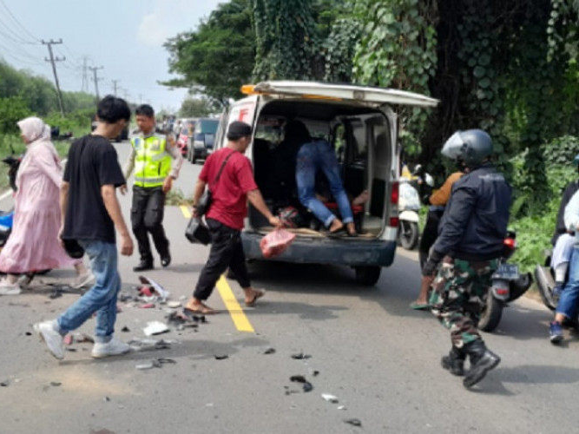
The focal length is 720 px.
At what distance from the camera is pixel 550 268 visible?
7.09 metres

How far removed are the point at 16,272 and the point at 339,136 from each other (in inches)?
182

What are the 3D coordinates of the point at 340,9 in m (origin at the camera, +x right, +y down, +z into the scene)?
(2.36, -9.55, 33.02)

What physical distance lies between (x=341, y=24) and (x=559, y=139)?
855cm

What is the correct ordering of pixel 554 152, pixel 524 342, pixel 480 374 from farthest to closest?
pixel 554 152
pixel 524 342
pixel 480 374

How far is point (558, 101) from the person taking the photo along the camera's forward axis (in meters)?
14.0

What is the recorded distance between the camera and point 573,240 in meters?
6.70

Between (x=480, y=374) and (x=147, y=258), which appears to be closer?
(x=480, y=374)

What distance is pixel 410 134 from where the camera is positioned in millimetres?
11929

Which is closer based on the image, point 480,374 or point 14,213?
point 480,374

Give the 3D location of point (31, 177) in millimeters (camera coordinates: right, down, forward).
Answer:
(-2626, -402, 7304)

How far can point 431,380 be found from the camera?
17.1 feet

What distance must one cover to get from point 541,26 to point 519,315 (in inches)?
292

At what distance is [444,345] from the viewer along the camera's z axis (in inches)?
243

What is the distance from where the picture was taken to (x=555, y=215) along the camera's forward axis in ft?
41.3

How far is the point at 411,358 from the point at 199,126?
2557 centimetres

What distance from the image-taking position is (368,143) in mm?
8980

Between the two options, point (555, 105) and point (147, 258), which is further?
point (555, 105)

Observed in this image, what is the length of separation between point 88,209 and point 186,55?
40.3 metres

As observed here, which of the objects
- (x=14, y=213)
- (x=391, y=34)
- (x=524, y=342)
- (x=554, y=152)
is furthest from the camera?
(x=554, y=152)

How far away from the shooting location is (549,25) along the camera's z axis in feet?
40.9

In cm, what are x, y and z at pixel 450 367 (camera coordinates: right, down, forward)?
(122, 114, 541)

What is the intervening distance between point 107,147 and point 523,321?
4.55m
